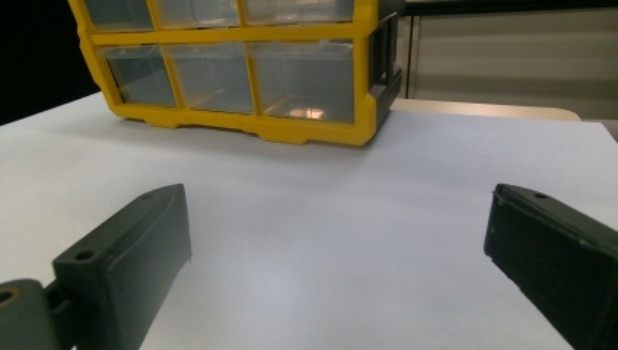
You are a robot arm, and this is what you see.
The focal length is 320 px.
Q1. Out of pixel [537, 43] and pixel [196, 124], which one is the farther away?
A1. pixel [537, 43]

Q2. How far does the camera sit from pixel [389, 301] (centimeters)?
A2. 17.6 centimeters

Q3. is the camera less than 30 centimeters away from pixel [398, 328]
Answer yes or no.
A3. yes

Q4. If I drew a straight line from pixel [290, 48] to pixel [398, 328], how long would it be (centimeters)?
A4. 24.9 centimeters

